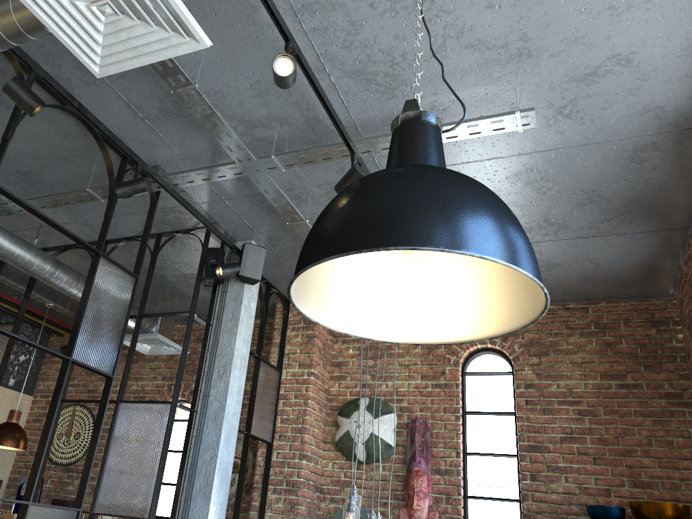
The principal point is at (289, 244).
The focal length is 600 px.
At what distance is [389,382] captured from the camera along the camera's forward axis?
5002 mm

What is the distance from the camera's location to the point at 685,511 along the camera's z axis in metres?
3.54

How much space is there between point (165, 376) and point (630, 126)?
4687 millimetres

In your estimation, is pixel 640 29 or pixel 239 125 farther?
pixel 239 125

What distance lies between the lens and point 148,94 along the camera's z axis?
9.85 ft

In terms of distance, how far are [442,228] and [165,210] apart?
3.25m

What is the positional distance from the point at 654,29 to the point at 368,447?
11.5 ft

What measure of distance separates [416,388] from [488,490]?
906 millimetres

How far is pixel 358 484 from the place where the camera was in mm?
4722

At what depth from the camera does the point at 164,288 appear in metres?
5.42

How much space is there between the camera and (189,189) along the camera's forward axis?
3794 millimetres

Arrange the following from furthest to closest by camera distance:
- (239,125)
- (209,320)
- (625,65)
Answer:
(209,320) → (239,125) → (625,65)

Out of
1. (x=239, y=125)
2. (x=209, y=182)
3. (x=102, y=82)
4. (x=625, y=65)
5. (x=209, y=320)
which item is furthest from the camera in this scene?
(x=209, y=320)

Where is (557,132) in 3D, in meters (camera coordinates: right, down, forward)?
(1.31, -0.55, 2.92)

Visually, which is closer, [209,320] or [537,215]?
[537,215]

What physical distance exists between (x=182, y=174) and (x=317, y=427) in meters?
2.59

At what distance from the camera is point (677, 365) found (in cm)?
417

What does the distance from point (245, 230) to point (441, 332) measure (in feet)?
9.37

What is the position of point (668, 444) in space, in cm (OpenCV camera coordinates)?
(254, 134, 399)

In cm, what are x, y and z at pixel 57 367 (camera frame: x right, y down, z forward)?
(-260, 138, 668)

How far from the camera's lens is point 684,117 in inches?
107

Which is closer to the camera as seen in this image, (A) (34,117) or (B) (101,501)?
(A) (34,117)

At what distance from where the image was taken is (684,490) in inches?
152
